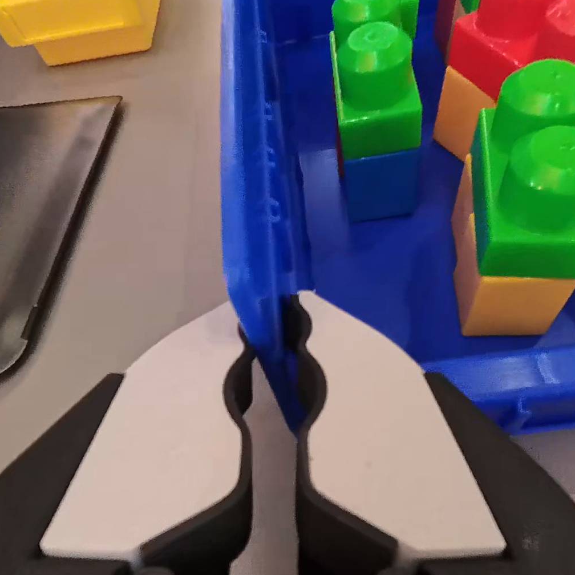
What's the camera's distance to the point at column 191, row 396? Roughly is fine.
9 cm.

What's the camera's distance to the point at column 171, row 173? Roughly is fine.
27 cm.

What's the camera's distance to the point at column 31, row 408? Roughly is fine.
20 cm.

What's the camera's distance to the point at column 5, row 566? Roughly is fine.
6 cm.

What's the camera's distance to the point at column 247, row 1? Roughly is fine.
18 cm.

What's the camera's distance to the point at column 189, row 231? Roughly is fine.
25 cm.

